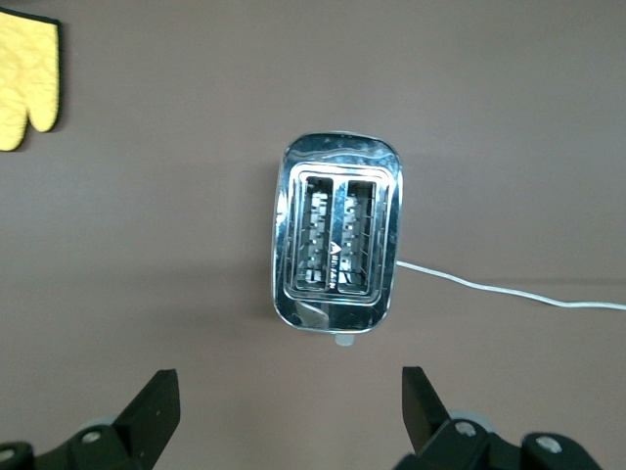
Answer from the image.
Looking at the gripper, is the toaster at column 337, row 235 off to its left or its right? right
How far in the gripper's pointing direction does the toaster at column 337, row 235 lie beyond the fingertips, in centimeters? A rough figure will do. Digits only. 31
